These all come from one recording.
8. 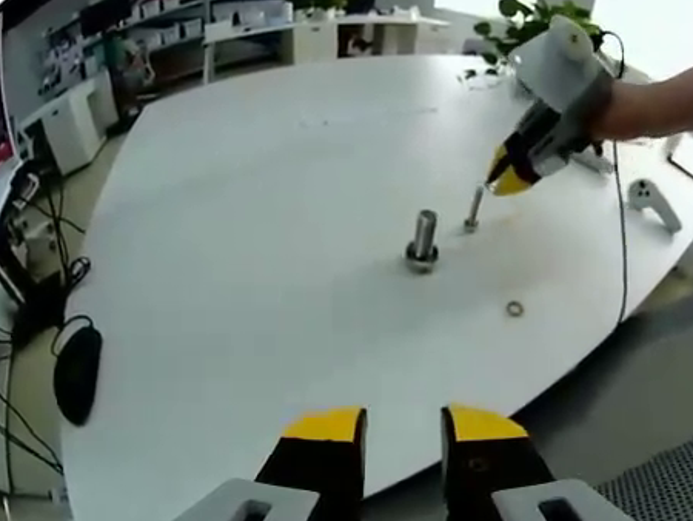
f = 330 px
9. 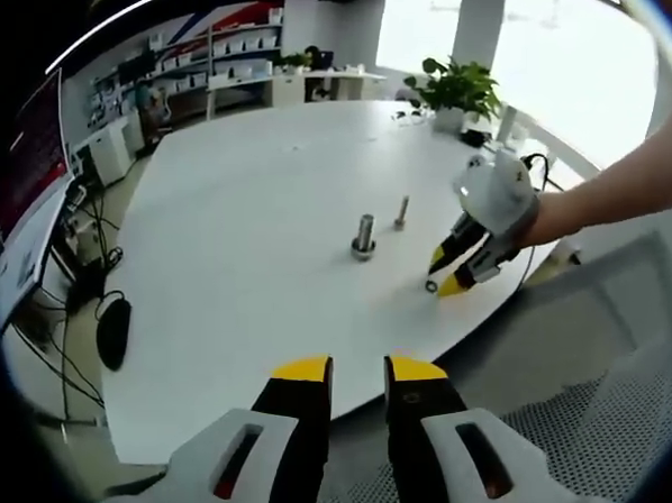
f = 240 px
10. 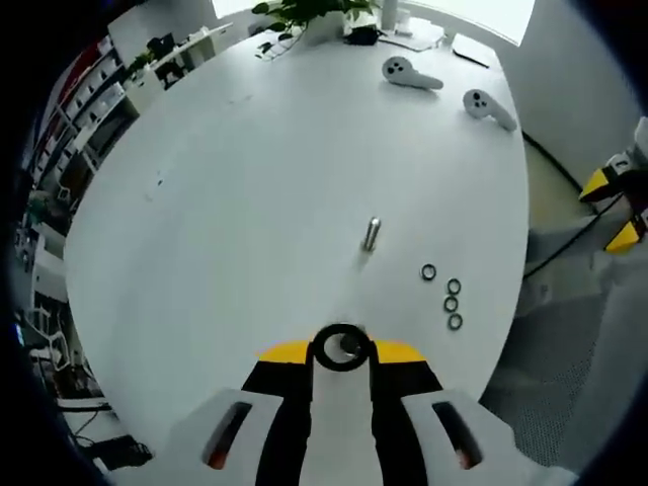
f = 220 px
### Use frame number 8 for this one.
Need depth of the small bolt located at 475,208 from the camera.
Approx. 36.4 cm

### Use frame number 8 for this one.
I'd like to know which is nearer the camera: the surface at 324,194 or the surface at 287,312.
The surface at 287,312

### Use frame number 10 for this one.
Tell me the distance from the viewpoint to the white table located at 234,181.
Approx. 26.6 cm

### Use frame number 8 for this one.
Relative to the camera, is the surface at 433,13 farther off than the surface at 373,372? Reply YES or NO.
YES

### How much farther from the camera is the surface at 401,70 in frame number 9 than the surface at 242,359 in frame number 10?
271.1 cm

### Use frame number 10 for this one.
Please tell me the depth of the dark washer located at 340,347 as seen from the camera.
Approx. 19.4 cm

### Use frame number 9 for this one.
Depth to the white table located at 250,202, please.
Approx. 43.6 cm

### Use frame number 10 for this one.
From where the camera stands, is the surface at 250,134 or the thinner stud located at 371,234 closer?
The thinner stud located at 371,234

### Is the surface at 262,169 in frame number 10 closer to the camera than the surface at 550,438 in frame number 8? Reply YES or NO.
NO

